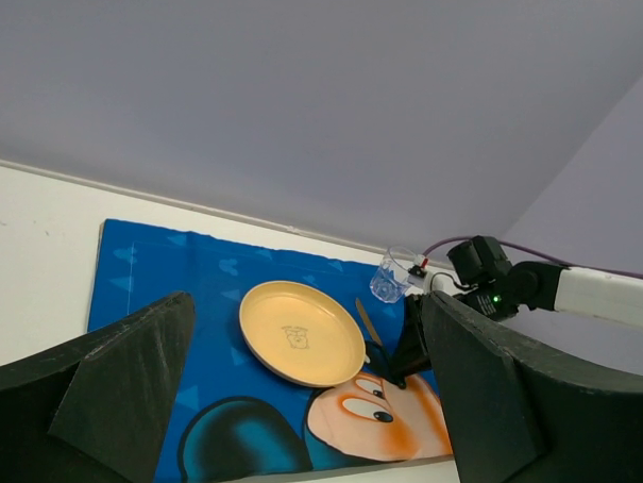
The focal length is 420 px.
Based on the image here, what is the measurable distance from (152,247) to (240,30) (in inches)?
13.85

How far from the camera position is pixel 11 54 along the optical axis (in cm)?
57.6

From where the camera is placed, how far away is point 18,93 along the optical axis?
606mm

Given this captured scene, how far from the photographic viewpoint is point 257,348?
0.562m

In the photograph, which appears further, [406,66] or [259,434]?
[406,66]

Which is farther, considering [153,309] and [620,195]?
[620,195]

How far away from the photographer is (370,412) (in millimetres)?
570

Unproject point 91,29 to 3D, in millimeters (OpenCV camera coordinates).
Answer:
(-319, -294, 580)

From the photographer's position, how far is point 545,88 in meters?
0.822

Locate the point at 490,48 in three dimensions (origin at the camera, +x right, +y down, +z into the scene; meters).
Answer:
(0.301, -0.344, 0.741)

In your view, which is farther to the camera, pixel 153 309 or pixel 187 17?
pixel 187 17

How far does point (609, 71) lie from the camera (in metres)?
0.833

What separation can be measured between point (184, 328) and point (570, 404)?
115 mm

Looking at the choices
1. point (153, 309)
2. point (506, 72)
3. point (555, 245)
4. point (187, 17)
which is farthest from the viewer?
point (555, 245)

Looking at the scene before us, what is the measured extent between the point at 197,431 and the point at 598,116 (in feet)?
3.260

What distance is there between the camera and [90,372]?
84 millimetres

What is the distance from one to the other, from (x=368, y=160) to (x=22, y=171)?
0.589 m

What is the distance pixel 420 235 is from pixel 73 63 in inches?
29.88

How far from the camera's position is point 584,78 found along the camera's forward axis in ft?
2.721

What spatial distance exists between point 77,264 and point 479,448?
575 mm

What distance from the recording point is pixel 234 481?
16.51 inches

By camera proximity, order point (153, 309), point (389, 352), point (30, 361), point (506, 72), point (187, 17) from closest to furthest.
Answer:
point (30, 361)
point (153, 309)
point (187, 17)
point (389, 352)
point (506, 72)

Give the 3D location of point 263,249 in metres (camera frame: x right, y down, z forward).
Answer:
(-0.106, 0.015, 0.754)
